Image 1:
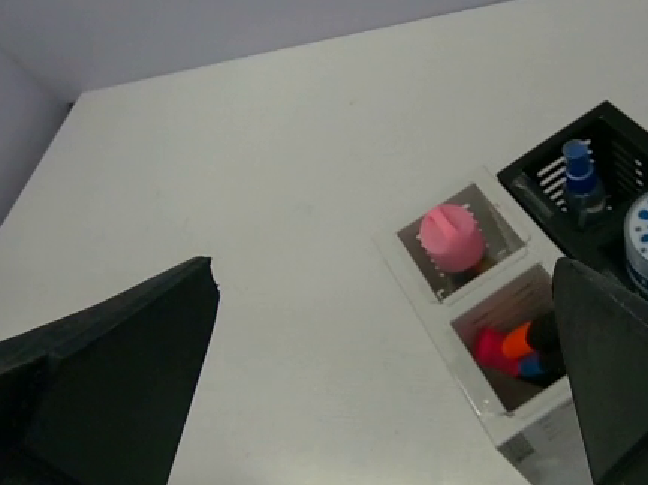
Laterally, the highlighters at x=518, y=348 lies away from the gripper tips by 3.2 in right.
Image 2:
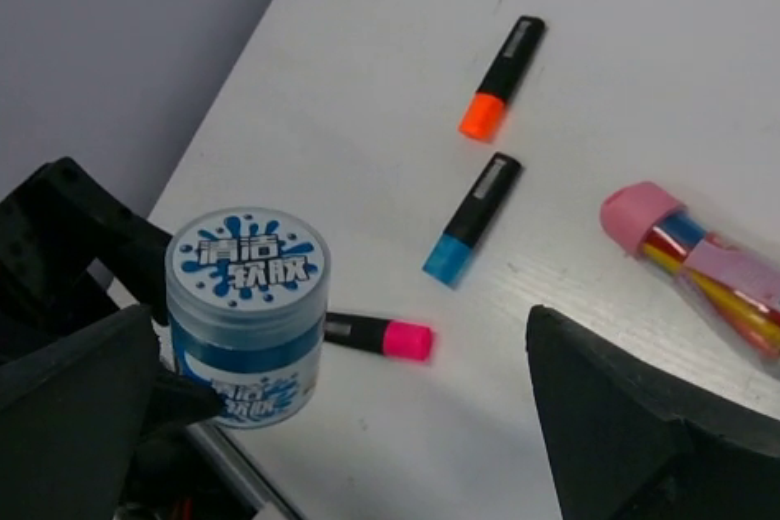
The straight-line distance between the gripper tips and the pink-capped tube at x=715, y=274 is 10.4 in.
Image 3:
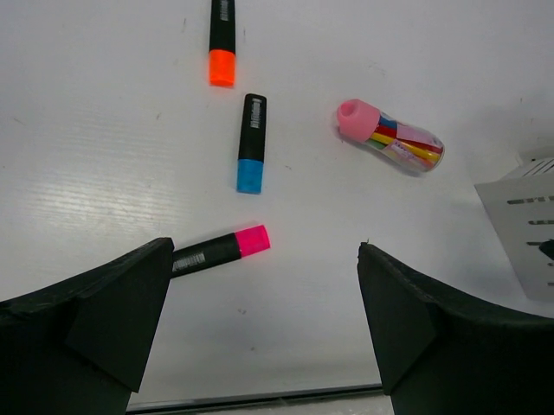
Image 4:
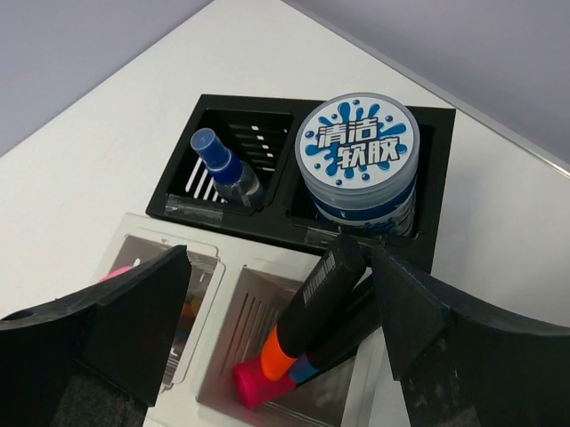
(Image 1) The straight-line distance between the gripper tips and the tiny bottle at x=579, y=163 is 11.7 in.
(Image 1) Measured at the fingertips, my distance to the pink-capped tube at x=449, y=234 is 10.3 in.
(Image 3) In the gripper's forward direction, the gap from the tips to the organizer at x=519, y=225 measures 7.2 in.
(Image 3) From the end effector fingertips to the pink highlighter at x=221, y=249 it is 7.2 in.
